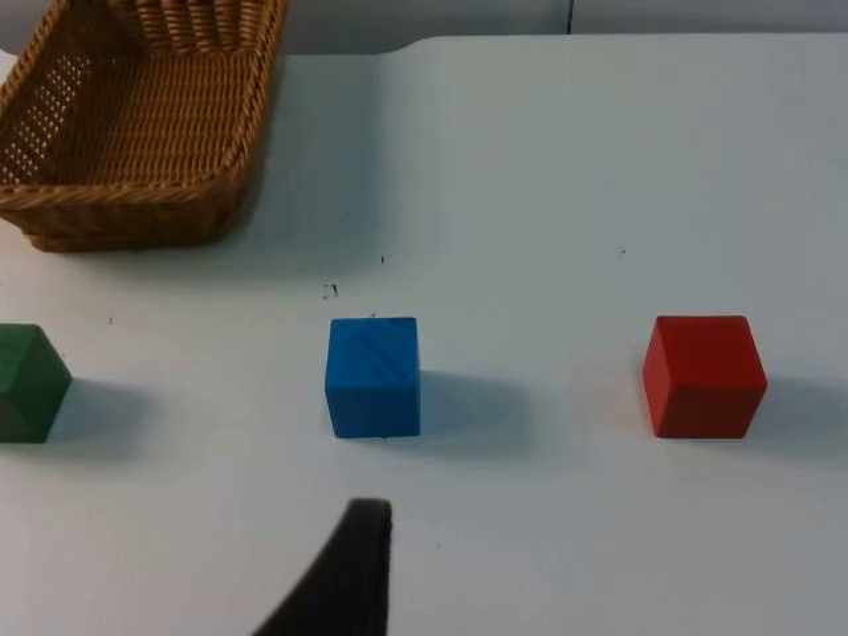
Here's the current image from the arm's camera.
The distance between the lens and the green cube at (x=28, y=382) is 450 mm.
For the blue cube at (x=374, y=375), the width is 50 mm.
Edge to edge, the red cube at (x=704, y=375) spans 69 mm.
